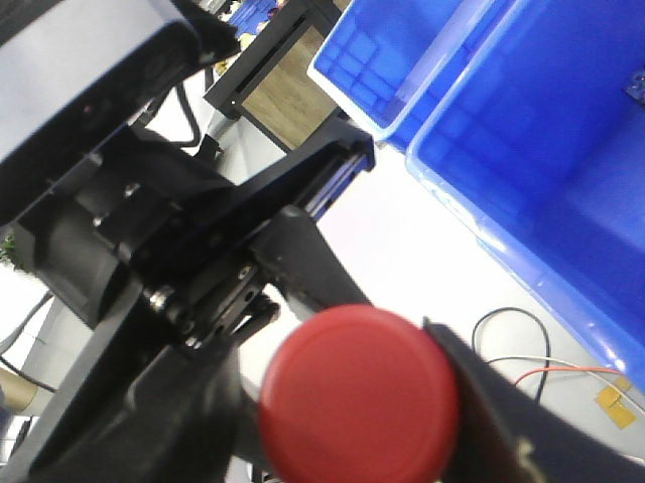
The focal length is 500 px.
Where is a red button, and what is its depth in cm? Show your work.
Pixel: (359, 408)
Edges: (261, 394), (457, 394)
Size in pixels = 457 - 261 = 196 px
True size ≈ 3.6 cm
Distance from the camera = focal length * true size / size in pixels = 500 * 3.6 / 196 = 9.2 cm
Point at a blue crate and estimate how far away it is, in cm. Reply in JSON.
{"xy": [529, 148], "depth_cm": 46.8}
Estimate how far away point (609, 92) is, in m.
0.461
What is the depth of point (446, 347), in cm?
10.0
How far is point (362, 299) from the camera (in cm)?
14.5
